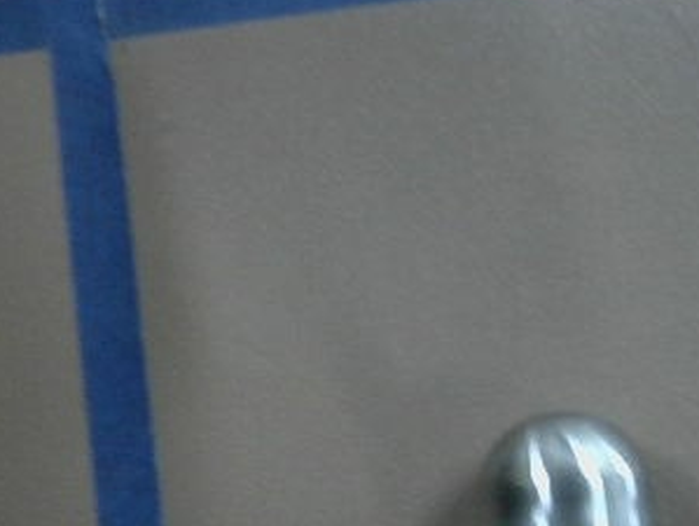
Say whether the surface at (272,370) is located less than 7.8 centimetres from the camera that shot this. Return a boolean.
False

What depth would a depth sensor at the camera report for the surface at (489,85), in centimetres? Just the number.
16.5

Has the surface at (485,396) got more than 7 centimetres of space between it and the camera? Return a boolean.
True

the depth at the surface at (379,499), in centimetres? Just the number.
16.0

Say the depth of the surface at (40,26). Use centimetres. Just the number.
17.3

